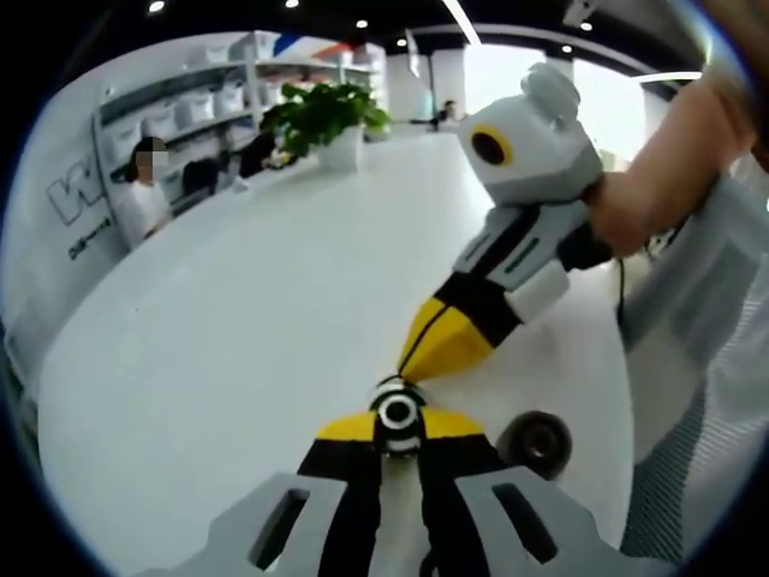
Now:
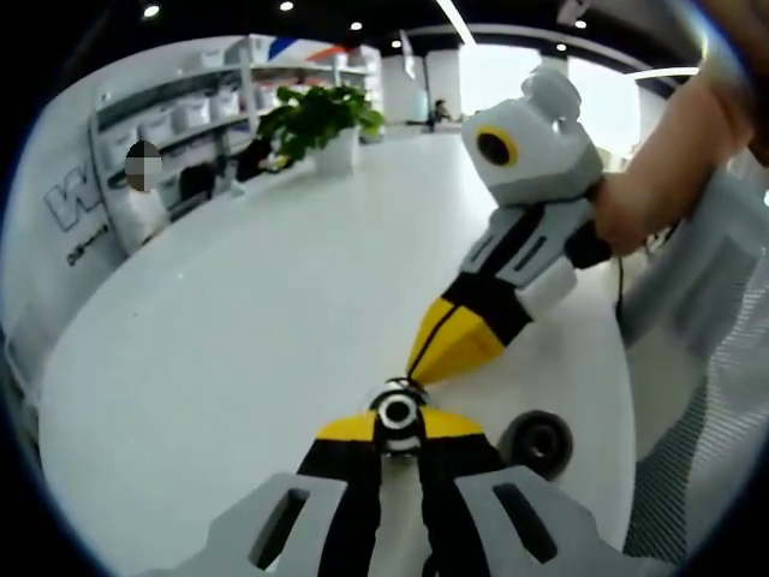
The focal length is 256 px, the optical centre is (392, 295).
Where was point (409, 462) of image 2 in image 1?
[408, 462]
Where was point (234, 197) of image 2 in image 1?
[238, 193]
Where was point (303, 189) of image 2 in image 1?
[306, 186]
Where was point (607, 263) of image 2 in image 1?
[608, 264]
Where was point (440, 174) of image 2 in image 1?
[443, 174]
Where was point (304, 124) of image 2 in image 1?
[308, 121]
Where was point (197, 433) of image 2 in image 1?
[197, 428]
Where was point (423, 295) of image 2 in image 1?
[425, 293]
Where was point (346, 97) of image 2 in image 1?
[351, 95]
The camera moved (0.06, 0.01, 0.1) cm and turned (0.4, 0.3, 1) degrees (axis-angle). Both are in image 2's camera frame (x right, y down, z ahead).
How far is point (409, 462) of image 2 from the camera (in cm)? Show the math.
Match in image 1: (408, 462)
Lens distortion: too large to triangulate
Depth: about 11.8 cm
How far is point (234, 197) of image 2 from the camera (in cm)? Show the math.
Match in image 1: (238, 193)
Lens distortion: too large to triangulate
Depth: about 70.1 cm
